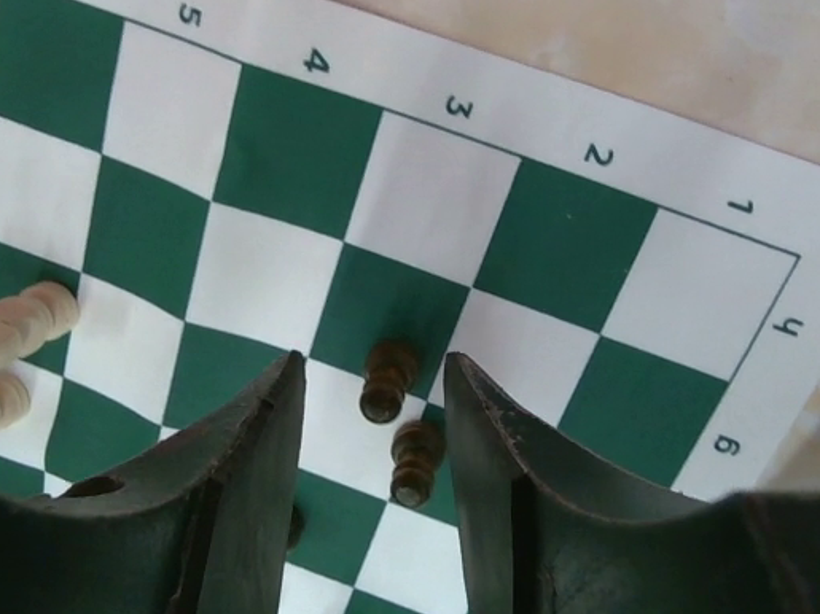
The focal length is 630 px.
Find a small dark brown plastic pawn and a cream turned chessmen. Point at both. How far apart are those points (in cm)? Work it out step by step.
Small dark brown plastic pawn: pixel (392, 365), depth ≈ 16.8 cm
Cream turned chessmen: pixel (5, 331), depth ≈ 16.2 cm
Difference in the image plane ≈ 10.2 cm
Depth difference = 16.8 − 16.2 = 0.6 cm
Distance = √(difference in the image plane² + depth difference²) = √(10.2² + 0.6²) = 10.2 cm
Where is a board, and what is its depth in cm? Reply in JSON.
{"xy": [257, 169], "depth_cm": 16.8}
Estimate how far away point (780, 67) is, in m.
0.144
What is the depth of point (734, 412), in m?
0.169
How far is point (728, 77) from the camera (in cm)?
14.6
